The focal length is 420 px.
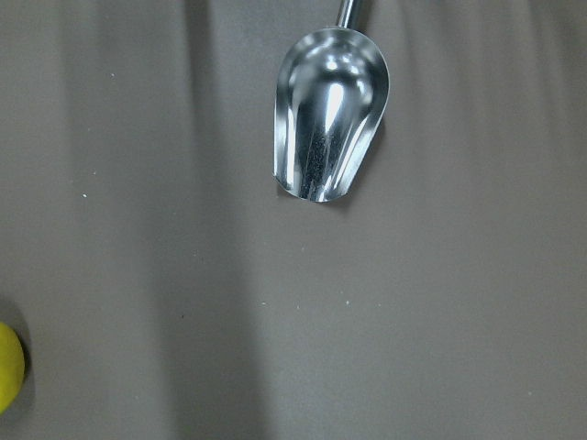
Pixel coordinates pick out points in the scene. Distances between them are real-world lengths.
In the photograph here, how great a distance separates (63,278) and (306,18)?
34.0 cm

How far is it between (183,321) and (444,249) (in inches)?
9.98

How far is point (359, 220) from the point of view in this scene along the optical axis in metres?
0.400

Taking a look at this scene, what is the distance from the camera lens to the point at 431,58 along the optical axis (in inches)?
15.88

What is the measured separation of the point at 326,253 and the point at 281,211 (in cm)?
5.8

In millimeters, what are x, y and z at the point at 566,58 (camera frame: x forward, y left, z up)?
(400, -258, 152)

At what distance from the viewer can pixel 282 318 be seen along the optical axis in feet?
1.305

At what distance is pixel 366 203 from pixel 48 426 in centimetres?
36.6

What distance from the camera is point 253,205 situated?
0.402 metres

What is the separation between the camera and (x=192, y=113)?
15.98 inches

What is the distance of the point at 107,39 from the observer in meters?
0.410

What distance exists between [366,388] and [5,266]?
36.1cm

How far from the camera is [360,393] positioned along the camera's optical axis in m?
0.394

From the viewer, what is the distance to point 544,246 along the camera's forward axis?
39.5cm

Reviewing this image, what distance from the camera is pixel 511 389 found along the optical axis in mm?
392

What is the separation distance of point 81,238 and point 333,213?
0.241 meters

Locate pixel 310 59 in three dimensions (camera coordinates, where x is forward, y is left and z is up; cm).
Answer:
(36.9, -1.4, 13.9)

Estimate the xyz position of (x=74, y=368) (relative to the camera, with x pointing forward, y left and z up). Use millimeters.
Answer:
(399, 207, -141)
